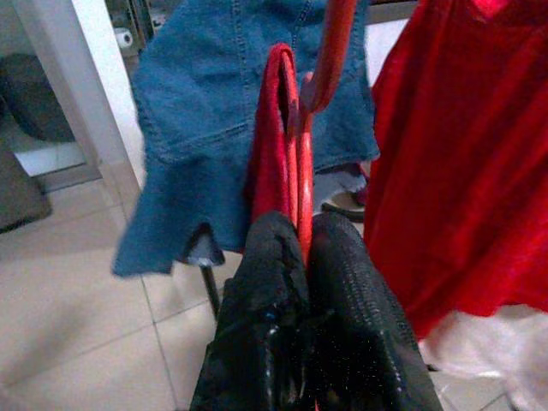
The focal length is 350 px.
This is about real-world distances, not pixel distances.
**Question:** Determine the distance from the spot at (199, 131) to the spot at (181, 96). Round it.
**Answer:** 3 cm.

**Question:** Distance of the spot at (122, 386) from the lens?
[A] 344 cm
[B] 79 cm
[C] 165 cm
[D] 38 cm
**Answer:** [B]

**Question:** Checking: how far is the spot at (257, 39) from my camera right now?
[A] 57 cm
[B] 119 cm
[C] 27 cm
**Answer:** [C]

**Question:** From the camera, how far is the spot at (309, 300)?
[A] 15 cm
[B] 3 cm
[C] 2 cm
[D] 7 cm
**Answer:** [D]

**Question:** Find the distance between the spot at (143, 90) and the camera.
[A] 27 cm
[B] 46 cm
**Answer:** [A]

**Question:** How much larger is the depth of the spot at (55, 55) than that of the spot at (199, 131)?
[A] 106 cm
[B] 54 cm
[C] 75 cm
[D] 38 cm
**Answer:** [C]

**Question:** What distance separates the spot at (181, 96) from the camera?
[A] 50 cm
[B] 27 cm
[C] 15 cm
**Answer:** [B]

